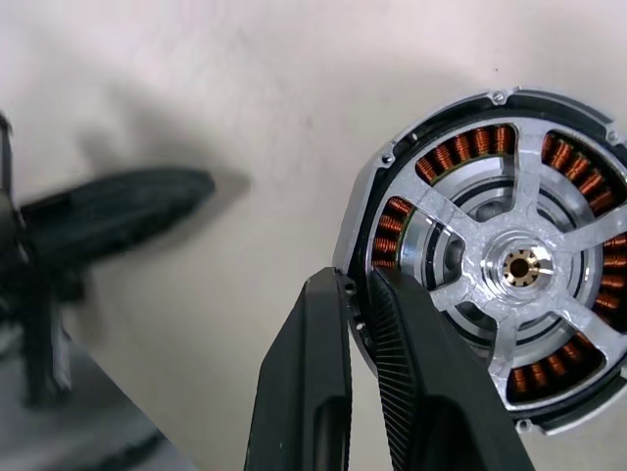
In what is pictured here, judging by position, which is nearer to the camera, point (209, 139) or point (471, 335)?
point (471, 335)

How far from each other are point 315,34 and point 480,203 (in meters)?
0.135

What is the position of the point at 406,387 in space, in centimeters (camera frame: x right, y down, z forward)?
(1.6, 2.5, 6.3)

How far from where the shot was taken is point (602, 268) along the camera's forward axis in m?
0.097

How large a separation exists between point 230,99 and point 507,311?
0.520 ft

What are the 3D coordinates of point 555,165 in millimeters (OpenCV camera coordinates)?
(61, -17, 95)

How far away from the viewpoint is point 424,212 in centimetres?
9.6

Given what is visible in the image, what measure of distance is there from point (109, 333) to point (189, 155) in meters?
0.091

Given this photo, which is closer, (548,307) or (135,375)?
(548,307)

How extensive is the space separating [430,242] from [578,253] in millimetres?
37

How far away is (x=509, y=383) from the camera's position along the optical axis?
0.097m

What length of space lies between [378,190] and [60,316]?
142 mm

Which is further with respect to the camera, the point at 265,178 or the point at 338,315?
the point at 265,178

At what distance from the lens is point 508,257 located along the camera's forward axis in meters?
0.093

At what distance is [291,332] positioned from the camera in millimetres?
72

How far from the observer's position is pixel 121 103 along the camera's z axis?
20.9cm

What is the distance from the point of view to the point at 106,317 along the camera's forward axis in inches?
6.94

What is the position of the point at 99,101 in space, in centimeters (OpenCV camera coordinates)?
(-11.6, -7.4, 21.3)

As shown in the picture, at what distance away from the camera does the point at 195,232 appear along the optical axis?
179 millimetres

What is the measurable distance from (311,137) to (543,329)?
122 millimetres

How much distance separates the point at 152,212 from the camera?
156 mm
